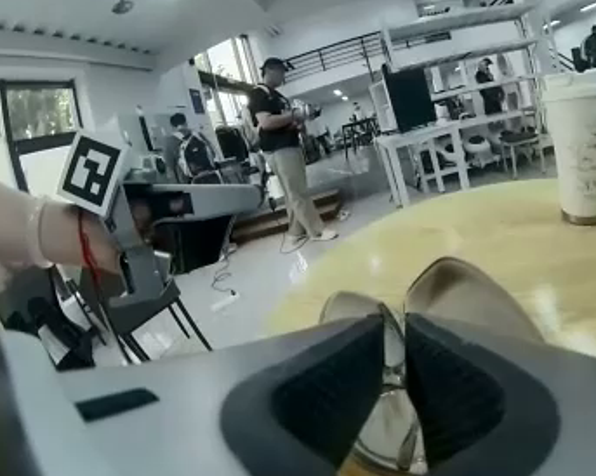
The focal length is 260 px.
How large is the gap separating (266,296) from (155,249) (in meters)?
1.786

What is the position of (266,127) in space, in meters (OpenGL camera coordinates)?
(-0.314, 0.953, -2.267)

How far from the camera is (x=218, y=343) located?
5.691 feet

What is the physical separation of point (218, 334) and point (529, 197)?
6.232 feet

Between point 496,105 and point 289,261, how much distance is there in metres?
5.317

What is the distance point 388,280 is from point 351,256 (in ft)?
0.343

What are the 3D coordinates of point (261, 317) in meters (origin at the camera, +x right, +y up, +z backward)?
(-0.250, -0.517, -1.814)

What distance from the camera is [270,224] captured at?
10.960ft

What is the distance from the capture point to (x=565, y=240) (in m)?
0.202

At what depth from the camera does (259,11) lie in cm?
269.5

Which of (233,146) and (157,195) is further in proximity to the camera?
(233,146)

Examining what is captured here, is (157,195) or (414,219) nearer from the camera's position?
(157,195)

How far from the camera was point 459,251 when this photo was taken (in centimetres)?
29.9

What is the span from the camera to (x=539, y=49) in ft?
5.654

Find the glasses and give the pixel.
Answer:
(388, 421)

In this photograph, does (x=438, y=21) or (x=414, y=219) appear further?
(x=438, y=21)

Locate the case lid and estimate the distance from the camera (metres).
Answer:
(463,292), 0.181 metres

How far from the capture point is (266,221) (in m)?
3.460

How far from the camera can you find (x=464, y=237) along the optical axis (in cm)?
32.0
